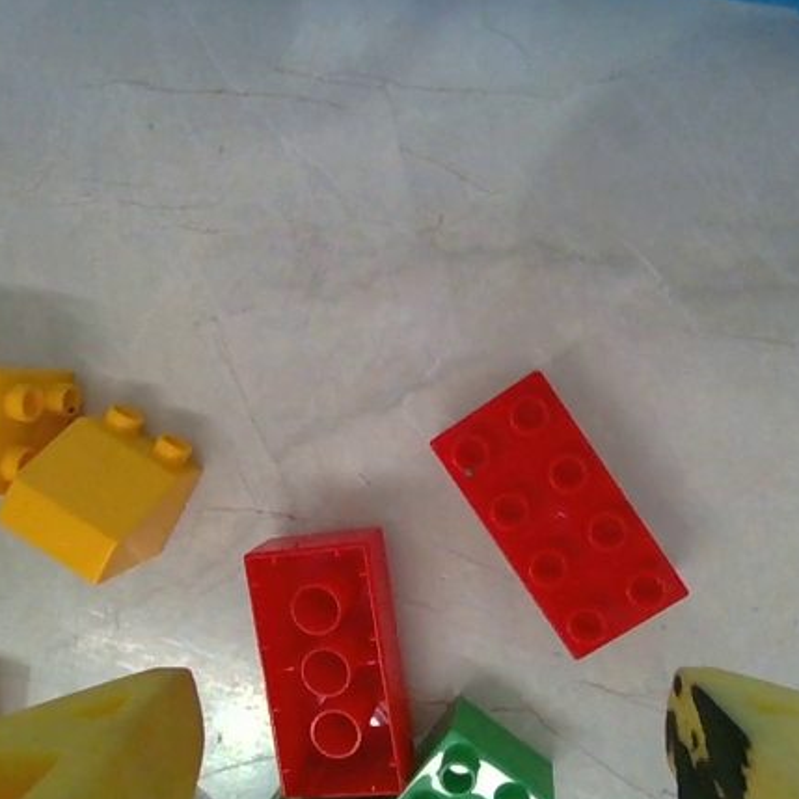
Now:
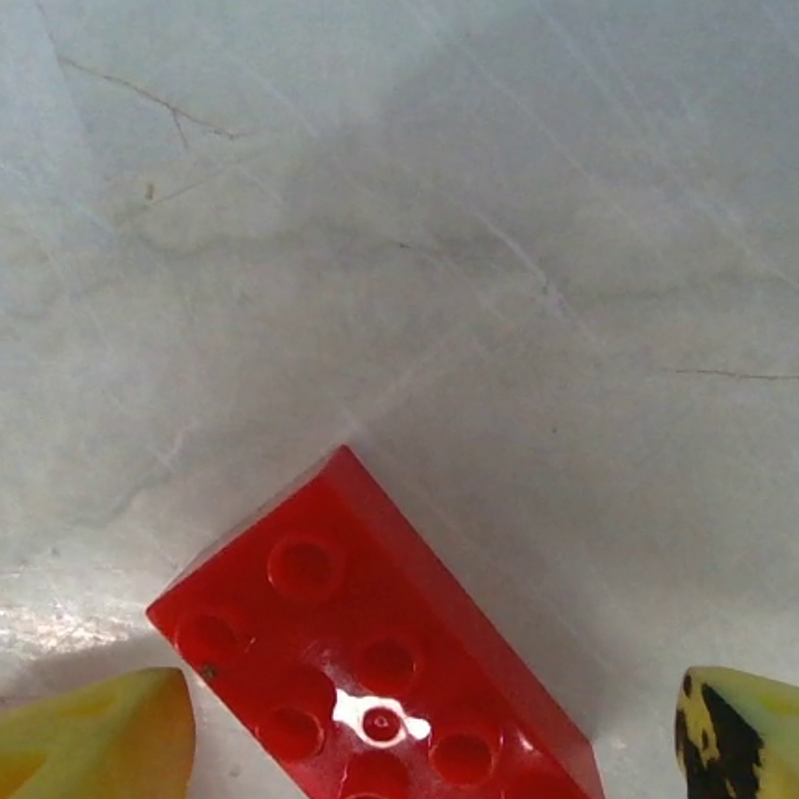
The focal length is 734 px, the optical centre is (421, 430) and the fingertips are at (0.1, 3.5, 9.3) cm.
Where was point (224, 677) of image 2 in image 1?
[474, 477]
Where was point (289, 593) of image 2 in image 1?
[519, 428]
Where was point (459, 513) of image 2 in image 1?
[603, 415]
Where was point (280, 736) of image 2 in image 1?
[502, 514]
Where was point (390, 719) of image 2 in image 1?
[565, 509]
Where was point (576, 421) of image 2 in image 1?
[676, 364]
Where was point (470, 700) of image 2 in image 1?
[612, 501]
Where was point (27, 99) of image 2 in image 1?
[379, 168]
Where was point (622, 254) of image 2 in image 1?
[707, 268]
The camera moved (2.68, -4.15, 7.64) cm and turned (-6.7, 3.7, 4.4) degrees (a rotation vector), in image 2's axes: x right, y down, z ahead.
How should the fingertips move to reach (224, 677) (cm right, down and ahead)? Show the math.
In image 1: (474, 477)
Lens distortion: small
With the camera's turn undone = (474, 477) rotated by (6.7, -3.7, -4.4) degrees = (427, 389)
Disparity in y = 389 - 677 = -288 px
Pixels from centre = 389 - 430 = -41 px
Depth = (focal length · move down - pixels from centre · move ahead) / disparity = (734 · (-4.15) - (-41) · 7.64) / (-288) = (-3046.1 - (-313.24)) / (-288) = -2732.86 / (-288) = 9.5 cm
Right of the camera = (x - centre x) · depth / focal length = (224 - 421) · 9.5 / 734 = -2.5 cm
Down from the camera = (y - centre y) · depth / focal length = (677 - 430) · 9.5 / 734 = 3.2 cm
From the fingertips = (right, down, depth) - fingertips = (-2.5, 3.2, 9.5) - (0.1, 3.5, 9.3) = (-2.6, -0.3, 0.2) cm
Between the fingers? maybe
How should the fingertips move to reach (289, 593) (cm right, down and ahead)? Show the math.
In image 1: (519, 428)
Lens distortion: small
With the camera's turn undone = (519, 428) rotated by (6.7, -3.7, -4.4) degrees = (468, 336)
Disparity in y = 336 - 593 = -257 px
Pixels from centre = 336 - 430 = -94 px
Depth = (focal length · move down - pixels from centre · move ahead) / disparity = (734 · (-4.15) - (-94) · 7.64) / (-257) = (-3046.1 - (-718.16)) / (-257) = -2327.94 / (-257) = 9.1 cm
Right of the camera = (x - centre x) · depth / focal length = (289 - 421) · 9.1 / 734 = -1.6 cm
Down from the camera = (y - centre y) · depth / focal length = (593 - 430) · 9.1 / 734 = 2.0 cm
From the fingertips = (right, down, depth) - fingertips = (-1.6, 2.0, 9.1) - (0.1, 3.5, 9.3) = (-1.7, -1.5, -0.2) cm
Between the fingers? maybe
